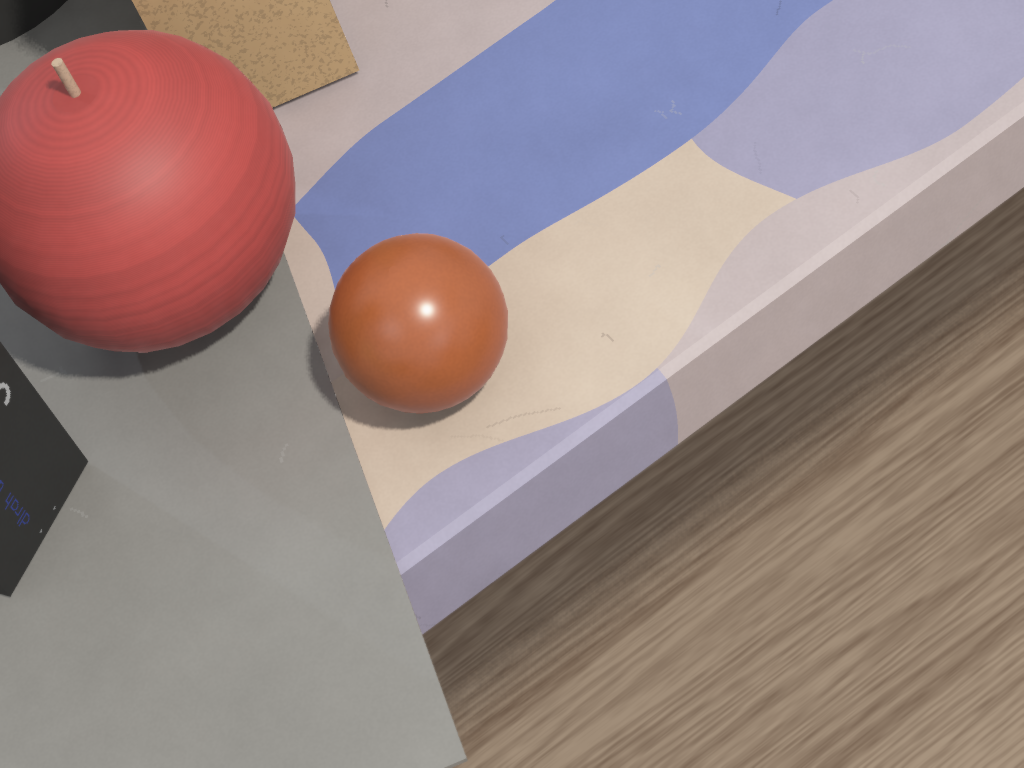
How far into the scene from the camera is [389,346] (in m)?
0.472

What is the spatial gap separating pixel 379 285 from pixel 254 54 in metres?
0.103

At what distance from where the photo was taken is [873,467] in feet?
4.027

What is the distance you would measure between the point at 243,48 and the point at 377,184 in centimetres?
4.7

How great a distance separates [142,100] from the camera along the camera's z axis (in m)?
0.481

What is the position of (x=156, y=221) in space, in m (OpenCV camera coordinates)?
(-0.077, -0.035, 0.478)

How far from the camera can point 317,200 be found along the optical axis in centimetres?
54.6

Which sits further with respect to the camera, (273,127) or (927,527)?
(927,527)

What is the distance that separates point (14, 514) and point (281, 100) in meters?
0.134

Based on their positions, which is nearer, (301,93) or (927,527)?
(301,93)

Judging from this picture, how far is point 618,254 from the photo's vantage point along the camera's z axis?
514 millimetres

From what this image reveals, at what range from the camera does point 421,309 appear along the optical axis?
1.545 feet

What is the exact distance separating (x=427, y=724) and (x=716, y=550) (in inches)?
30.61

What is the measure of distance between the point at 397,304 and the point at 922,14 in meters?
0.155

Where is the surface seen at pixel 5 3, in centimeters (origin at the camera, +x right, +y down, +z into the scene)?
(-13.6, -10.2, 59.4)

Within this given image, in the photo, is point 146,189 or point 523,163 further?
point 523,163

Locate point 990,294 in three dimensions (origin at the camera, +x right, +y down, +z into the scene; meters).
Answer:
(0.275, -0.051, 1.273)

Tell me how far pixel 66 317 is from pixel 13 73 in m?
0.129

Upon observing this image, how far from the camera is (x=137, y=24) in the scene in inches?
23.43

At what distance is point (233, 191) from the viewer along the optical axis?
1.594 ft

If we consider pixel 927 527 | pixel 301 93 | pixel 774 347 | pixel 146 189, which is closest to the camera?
pixel 146 189

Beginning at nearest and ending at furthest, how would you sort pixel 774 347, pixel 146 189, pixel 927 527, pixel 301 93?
pixel 146 189, pixel 774 347, pixel 301 93, pixel 927 527

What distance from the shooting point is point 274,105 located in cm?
56.4
